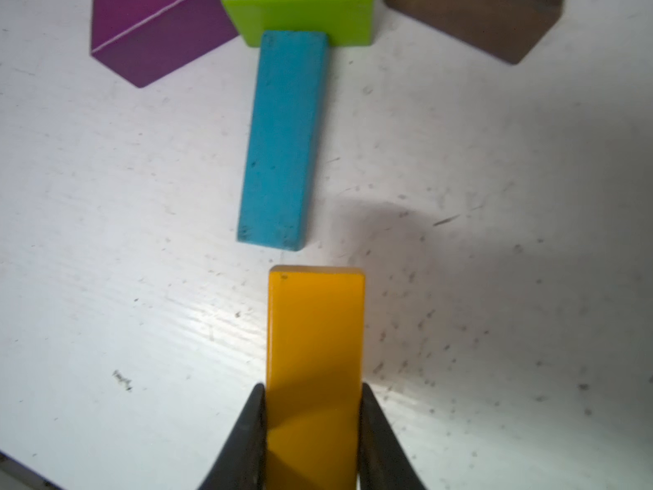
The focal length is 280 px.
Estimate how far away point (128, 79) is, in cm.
14.3
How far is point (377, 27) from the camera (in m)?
0.131
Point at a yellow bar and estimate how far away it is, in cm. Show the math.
Pixel: (314, 347)
Edge pixels: (267, 377), (360, 380)
Size in pixels = √((360 − 267)² + (380 − 377)²) = 93 px
Physical size ≈ 2.8 cm
Depth = focal length × physical size ÷ size in pixels = 280 × 2.8 ÷ 93 = 8.4 cm
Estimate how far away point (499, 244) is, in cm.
12.3
